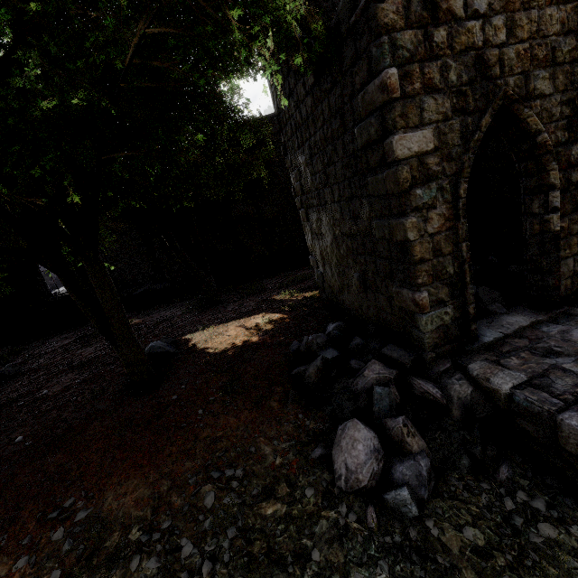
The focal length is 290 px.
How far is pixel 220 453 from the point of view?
4875mm

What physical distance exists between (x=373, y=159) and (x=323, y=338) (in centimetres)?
379

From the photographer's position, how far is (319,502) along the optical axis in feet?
13.4

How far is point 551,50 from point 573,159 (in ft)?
6.01

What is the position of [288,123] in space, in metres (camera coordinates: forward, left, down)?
(8.42, 0.01, -4.83)

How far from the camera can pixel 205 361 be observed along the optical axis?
7.43 m

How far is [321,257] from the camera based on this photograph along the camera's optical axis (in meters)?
9.30

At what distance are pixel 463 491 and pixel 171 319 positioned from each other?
37.7 ft

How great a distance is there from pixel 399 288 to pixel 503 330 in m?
2.23

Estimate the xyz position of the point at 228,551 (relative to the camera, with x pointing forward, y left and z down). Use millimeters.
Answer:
(3693, 779, 3353)

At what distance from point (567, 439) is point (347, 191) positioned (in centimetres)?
530

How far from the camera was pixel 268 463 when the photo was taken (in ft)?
15.4

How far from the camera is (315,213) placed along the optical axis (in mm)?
8578

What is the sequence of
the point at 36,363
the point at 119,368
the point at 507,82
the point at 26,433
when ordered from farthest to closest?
the point at 36,363 > the point at 119,368 > the point at 26,433 > the point at 507,82

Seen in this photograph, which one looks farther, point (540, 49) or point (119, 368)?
point (119, 368)

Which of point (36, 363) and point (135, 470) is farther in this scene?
point (36, 363)

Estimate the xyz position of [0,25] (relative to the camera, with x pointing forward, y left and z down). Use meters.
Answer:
(3.81, 3.80, -3.47)

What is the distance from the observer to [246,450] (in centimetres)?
493

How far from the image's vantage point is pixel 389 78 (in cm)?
403

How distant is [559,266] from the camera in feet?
18.1

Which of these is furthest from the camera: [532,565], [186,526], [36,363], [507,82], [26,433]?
[36,363]

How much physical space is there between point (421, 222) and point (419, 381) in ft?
8.90

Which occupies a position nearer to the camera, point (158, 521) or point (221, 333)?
point (158, 521)
